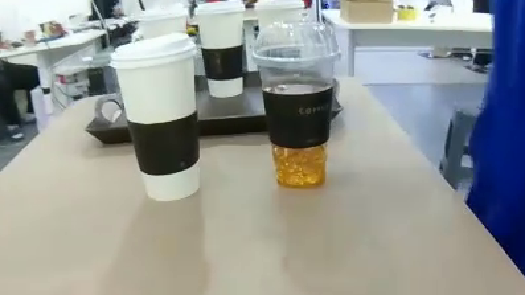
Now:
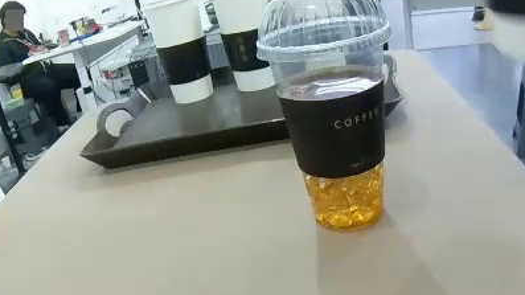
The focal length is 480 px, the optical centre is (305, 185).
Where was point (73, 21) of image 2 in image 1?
[42, 23]
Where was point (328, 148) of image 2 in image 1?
[293, 127]
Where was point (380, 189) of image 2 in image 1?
[323, 163]
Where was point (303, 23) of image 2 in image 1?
[286, 44]
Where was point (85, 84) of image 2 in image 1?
[45, 84]
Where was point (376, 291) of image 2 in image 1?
[319, 221]
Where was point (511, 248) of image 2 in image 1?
[411, 203]
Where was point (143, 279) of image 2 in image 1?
[152, 212]
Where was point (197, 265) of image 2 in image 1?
[192, 204]
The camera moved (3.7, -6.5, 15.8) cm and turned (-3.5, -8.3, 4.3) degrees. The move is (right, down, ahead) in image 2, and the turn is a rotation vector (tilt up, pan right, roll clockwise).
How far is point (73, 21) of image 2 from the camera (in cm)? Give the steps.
Match in image 1: (42, 23)
Lens distortion: too large to triangulate
Depth by eye ≈ 200.9 cm
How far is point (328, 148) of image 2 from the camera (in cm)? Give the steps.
Match in image 1: (293, 127)
Lens distortion: small
Without the rotation = (293, 127) rotated by (3.5, 8.3, -4.3) degrees = (357, 95)
Shift in y = 95 - 148 = -53 px
Pixels from centre = 95 - 185 = -90 px
Depth = (focal length · move down - pixels from centre · move ahead) / shift = (480 · (-6.5) - (-90) · 15.8) / (-53) = (-3120 - (-1422)) / (-53) = -1698 / (-53) = 32.0 cm
